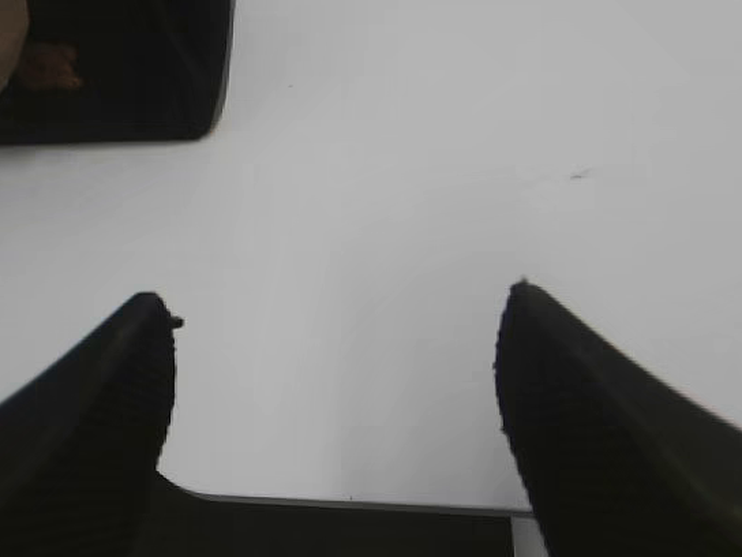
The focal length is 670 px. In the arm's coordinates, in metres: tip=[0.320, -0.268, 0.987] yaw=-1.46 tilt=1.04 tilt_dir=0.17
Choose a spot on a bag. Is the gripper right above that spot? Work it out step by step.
Bag: at (111, 25)
Spot straight below the gripper: (380, 540)
Gap right in the picture ≈ -0.130 m
Gap up in the picture ≈ 0.244 m
Picture right, in the arm's axes = (cos(yaw), sin(yaw)) = (cos(-1.46), sin(-1.46)) = (0.111, -0.994)
Picture up, in the arm's axes = (-sin(yaw), cos(yaw)) = (0.994, 0.111)
Move = gap right × picture right + gap up × picture up = -0.130 × (0.111, -0.994) + 0.244 × (0.994, 0.111) = (0.228, 0.156) m
New position = tip + move = (0.320, -0.268) + (0.228, 0.156) = (0.548, -0.112) m
Length of the move = √(0.228² + 0.156²) = 0.276 m
Lined up (within 0.02 m)? 0.276 ≥ 0.02, so no
